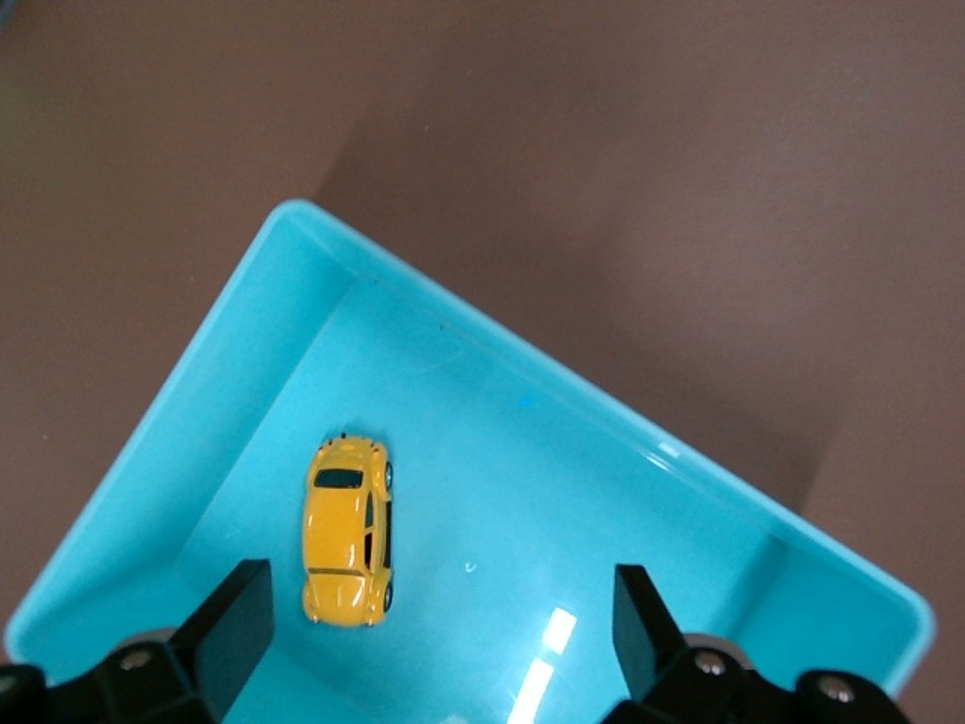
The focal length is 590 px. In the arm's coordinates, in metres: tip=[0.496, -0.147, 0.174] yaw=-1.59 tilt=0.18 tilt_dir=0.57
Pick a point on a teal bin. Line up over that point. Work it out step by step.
Teal bin: at (534, 483)
Where the gripper would land: (495, 475)
Offset right in the picture: about 0.023 m
Offset up in the picture: about -0.005 m
Picture right, in the arm's axes = (cos(yaw), sin(yaw)) = (cos(-1.59), sin(-1.59)) = (-0.019, -1.000)
Picture up, in the arm's axes = (-sin(yaw), cos(yaw)) = (1.000, -0.019)
Move = offset right * picture right + offset up * picture up = 0.023 * (-0.019, -1.000) + (-0.005) * (1.000, -0.019) = (-0.005, -0.023) m
New position = tip + move = (0.496, -0.147) + (-0.005, -0.023) = (0.491, -0.170) m
Length of the move = sqrt((-0.005)^2 + (-0.023)^2) = 0.024 m
Lined up before the move (within 0.02 m)? 0.024 >= 0.02, so no
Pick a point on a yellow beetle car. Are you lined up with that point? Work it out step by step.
Yellow beetle car: at (347, 542)
Where the gripper would land: (495, 475)
Offset right in the picture: about -0.076 m
Offset up in the picture: about -0.030 m
Picture right, in the arm's axes = (cos(yaw), sin(yaw)) = (cos(-1.59), sin(-1.59)) = (-0.019, -1.000)
Picture up, in the arm's axes = (-sin(yaw), cos(yaw)) = (1.000, -0.019)
Move = offset right * picture right + offset up * picture up = -0.076 * (-0.019, -1.000) + (-0.030) * (1.000, -0.019) = (-0.029, 0.077) m
New position = tip + move = (0.496, -0.147) + (-0.029, 0.077) = (0.467, -0.070) m
Length of the move = sqrt((-0.029)^2 + 0.077^2) = 0.082 m
Lined up (within 0.02 m)? 0.082 >= 0.02, so no
